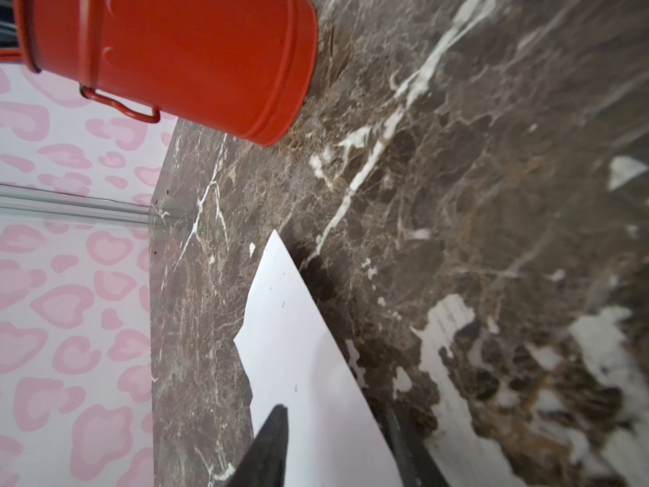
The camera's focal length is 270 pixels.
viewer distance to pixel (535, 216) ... 3 inches
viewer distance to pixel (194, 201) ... 13 inches
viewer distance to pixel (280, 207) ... 7 inches
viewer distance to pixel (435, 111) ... 4 inches
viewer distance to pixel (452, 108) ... 4 inches
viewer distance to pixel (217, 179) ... 11 inches
